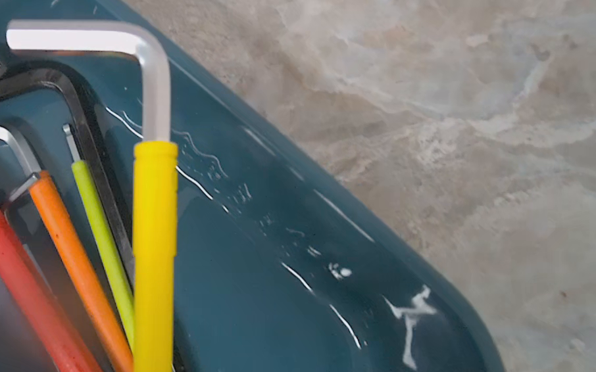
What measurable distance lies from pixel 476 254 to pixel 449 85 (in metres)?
0.08

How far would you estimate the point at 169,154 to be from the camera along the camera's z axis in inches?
3.17

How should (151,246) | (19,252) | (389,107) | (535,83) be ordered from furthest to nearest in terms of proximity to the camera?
(535,83), (389,107), (19,252), (151,246)

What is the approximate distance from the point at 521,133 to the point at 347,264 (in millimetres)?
123

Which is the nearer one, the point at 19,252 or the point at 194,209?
the point at 19,252

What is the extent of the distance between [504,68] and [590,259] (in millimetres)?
92

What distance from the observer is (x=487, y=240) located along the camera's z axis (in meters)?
0.25

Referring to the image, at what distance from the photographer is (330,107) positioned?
0.770 feet

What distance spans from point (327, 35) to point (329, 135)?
0.05 m

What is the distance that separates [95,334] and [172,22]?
146 millimetres

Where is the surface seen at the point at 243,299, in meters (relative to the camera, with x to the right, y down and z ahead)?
(-0.025, 0.048, 0.202)

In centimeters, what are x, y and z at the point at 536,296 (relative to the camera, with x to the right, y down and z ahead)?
(10.3, 4.8, 25.0)

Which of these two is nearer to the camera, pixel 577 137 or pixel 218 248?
pixel 218 248

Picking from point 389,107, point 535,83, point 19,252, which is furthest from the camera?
point 535,83

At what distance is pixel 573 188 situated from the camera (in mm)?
263

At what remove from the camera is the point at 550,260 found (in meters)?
0.26

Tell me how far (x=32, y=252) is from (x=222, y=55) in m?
0.13

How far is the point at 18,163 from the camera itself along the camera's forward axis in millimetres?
180

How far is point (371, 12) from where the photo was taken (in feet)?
0.81

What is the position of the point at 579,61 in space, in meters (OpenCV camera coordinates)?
(0.127, -0.056, 0.274)

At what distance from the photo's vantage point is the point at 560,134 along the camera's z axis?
266mm

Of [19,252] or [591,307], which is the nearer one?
[19,252]

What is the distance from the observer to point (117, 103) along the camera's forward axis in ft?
0.64
